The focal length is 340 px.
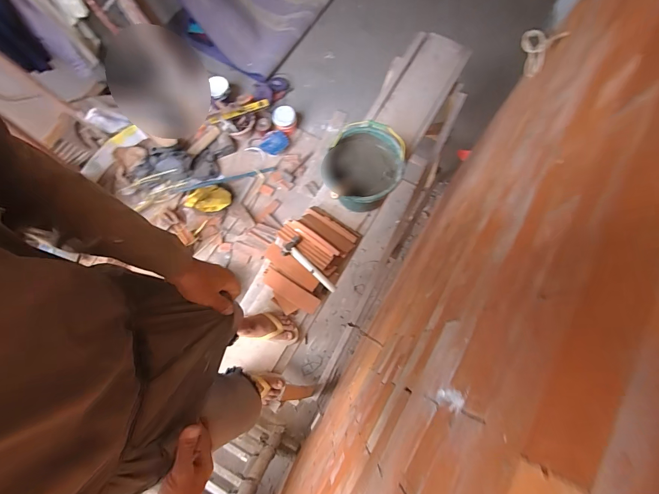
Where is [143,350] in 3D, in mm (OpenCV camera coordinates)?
(-230, 128, 421)

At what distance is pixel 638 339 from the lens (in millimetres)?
182

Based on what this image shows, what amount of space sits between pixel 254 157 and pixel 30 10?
4.897 feet

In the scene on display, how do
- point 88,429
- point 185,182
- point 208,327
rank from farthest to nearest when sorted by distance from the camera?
point 185,182
point 208,327
point 88,429

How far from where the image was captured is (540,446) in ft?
0.696

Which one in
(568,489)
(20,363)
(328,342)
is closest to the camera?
(568,489)

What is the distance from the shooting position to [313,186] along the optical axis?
2552 mm

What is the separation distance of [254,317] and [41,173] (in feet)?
3.174

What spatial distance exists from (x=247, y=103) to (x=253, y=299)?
1791 millimetres

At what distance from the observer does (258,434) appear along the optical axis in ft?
6.592

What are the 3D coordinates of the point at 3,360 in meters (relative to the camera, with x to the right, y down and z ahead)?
(-0.204, 0.071, 0.212)

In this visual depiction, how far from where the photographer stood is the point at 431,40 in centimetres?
169.3

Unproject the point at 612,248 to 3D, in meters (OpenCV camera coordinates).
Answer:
(0.207, 0.001, 0.248)

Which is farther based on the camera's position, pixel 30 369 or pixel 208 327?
pixel 208 327

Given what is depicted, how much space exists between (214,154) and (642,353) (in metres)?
2.744

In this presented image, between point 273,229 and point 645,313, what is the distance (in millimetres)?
2334

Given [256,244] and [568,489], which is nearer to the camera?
[568,489]

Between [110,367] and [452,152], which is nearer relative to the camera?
[110,367]

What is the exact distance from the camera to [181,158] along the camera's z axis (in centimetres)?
244.3

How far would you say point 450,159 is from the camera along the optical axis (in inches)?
95.06

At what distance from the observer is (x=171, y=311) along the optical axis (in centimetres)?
49.0

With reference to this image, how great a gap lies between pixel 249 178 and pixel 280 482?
2.020 m

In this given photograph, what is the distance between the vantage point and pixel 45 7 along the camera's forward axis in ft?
6.483
